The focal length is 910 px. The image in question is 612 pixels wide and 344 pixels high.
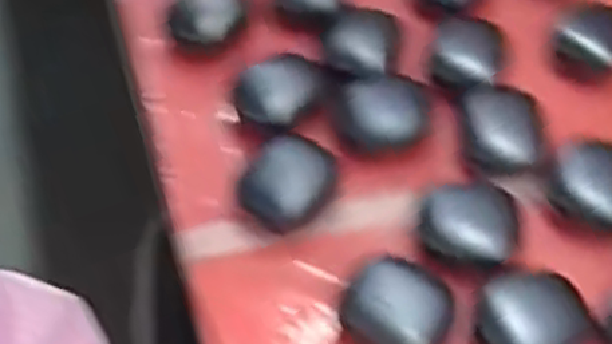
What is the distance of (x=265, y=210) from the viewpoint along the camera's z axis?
480mm

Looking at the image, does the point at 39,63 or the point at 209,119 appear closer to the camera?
the point at 209,119

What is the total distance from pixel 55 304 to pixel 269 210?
130mm

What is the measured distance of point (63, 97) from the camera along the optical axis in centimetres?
228.2

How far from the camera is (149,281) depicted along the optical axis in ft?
3.082

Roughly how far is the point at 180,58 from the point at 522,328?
27.7 centimetres

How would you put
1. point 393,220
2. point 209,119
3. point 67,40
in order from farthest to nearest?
point 67,40 → point 209,119 → point 393,220

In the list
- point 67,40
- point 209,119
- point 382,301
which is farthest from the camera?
point 67,40

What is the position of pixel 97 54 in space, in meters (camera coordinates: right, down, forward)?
(-0.501, -0.283, 2.191)

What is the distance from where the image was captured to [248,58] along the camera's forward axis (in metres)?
0.569

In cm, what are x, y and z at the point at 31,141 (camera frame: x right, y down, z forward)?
(-71.3, -8.0, 237.9)

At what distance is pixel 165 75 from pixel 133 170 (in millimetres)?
1967

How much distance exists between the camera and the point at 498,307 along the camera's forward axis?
440 millimetres

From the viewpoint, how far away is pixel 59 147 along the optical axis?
7.898 ft

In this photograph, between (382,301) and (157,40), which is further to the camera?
(157,40)

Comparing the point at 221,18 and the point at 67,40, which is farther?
the point at 67,40

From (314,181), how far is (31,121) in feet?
6.461

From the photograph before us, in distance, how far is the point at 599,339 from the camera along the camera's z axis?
445mm

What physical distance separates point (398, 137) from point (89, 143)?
2.005m

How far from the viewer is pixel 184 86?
0.571 metres

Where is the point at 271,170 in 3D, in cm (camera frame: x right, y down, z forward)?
(-1.8, -0.1, 48.3)

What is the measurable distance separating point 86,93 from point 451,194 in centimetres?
192.8

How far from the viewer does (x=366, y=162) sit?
51.8 cm
